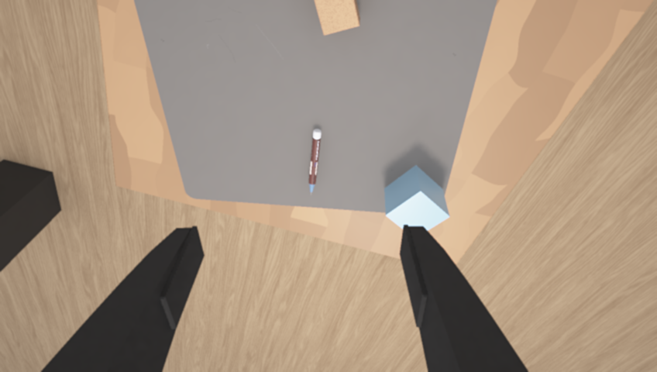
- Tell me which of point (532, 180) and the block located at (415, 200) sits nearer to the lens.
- The block located at (415, 200).
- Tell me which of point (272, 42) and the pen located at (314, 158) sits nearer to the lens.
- Point (272, 42).
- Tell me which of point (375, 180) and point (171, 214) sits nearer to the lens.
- Point (375, 180).
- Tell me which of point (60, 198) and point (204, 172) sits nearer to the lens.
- Point (204, 172).
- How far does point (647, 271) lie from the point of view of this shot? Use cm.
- 158.2 cm.
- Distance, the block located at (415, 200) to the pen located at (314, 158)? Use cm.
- 12.9 cm.
